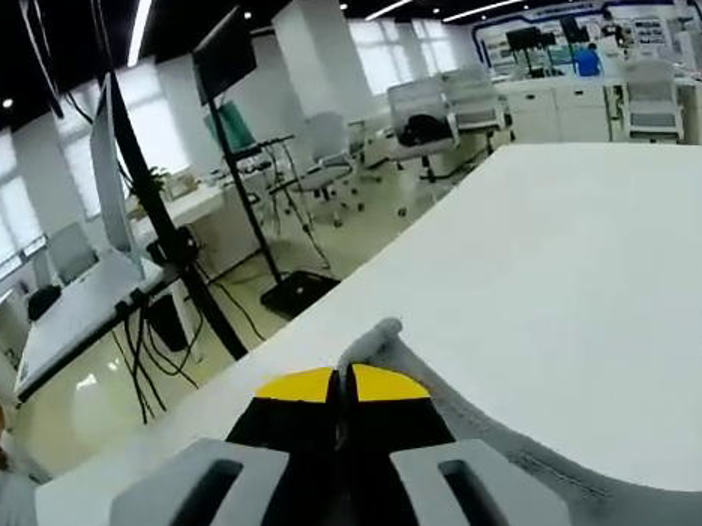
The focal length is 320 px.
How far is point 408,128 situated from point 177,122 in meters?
3.342

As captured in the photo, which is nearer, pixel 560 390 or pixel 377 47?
pixel 560 390

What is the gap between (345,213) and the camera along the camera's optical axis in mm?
3000

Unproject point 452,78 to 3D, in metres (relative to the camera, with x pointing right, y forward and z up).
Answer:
(0.852, 2.178, 1.468)

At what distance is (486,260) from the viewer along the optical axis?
382 mm

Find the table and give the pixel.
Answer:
(617, 265)

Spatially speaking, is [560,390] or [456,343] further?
[456,343]

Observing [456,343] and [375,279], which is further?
[375,279]

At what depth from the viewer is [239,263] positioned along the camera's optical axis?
9.075 feet

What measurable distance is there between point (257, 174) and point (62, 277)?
219.2cm

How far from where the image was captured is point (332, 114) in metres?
2.967

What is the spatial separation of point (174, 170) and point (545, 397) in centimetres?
459.8

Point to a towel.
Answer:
(557, 475)

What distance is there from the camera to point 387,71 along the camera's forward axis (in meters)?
4.829

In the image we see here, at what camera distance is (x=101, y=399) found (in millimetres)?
1498

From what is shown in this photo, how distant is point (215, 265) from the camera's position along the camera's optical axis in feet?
8.692

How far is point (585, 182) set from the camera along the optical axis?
450mm

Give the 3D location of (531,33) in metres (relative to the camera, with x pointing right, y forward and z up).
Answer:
(3.111, 3.594, 3.643)

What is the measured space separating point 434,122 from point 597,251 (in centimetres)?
210.1
